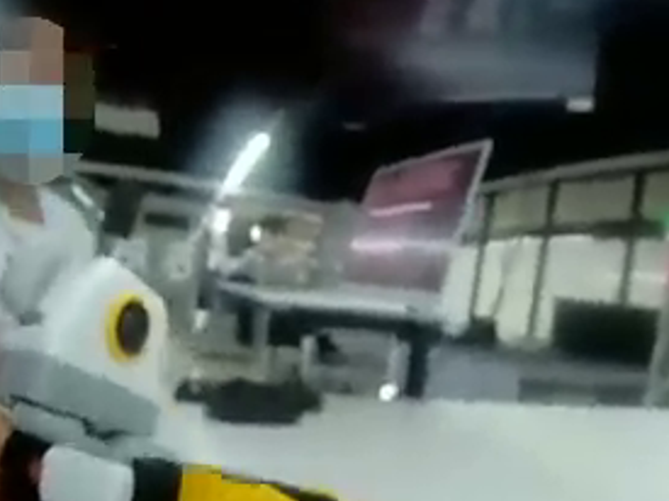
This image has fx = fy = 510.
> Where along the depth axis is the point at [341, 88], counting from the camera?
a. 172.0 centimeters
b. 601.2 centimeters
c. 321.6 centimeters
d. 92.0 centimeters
d.
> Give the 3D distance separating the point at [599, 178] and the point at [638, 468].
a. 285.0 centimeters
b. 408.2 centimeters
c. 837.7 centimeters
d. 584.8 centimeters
b.
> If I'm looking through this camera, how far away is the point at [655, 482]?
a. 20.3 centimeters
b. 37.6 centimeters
b.
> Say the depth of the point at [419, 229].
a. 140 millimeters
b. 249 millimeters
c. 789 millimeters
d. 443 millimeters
c.
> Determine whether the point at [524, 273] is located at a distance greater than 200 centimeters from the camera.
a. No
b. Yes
b.
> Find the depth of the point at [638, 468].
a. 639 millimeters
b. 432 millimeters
b.
